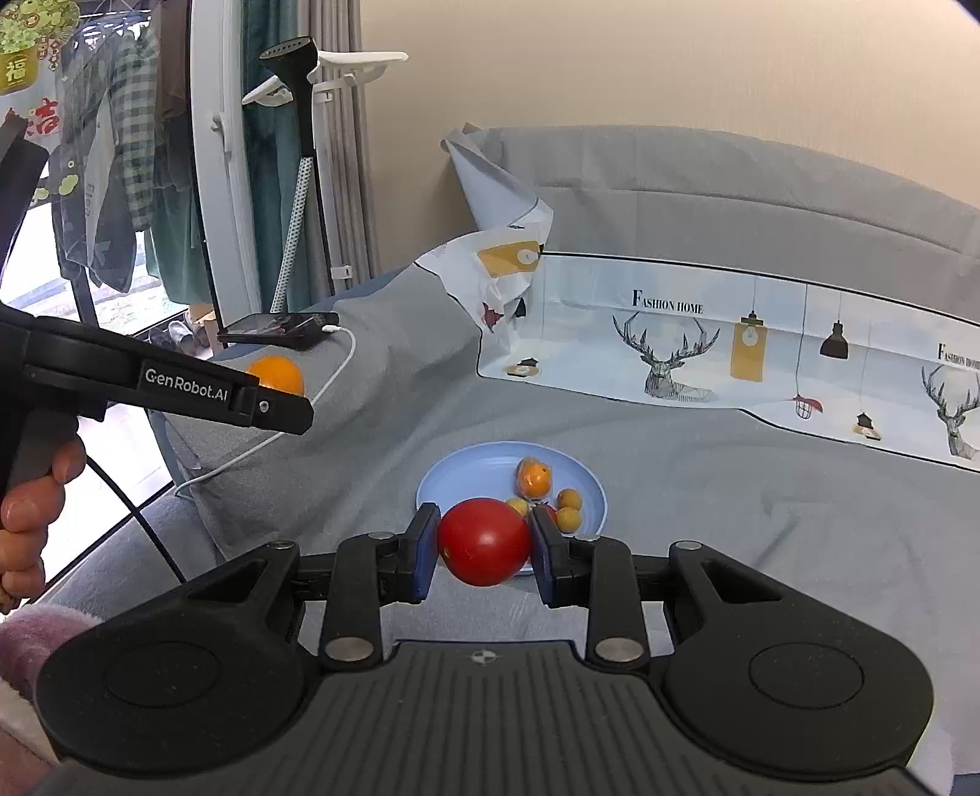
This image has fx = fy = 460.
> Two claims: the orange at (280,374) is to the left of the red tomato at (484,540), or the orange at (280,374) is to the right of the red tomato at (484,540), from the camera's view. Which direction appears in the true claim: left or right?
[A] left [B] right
A
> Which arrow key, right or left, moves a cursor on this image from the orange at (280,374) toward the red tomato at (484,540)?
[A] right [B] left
A
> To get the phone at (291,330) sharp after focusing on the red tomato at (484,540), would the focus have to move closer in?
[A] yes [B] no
B
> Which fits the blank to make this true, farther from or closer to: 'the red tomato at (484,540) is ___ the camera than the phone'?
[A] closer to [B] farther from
A
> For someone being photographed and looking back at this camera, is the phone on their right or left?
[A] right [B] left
A
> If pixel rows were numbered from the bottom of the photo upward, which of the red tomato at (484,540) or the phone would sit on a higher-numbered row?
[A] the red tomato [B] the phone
B
